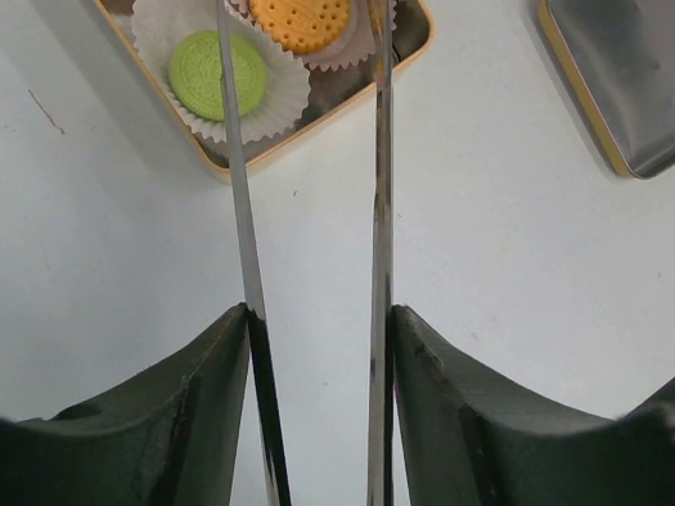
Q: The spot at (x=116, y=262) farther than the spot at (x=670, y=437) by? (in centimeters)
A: 20.8
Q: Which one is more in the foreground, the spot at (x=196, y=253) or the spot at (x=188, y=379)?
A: spot at (x=188, y=379)
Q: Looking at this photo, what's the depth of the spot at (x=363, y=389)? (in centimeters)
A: 26.5
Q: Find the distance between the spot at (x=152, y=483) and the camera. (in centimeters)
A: 6.6
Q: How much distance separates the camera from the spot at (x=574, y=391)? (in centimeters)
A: 28.7
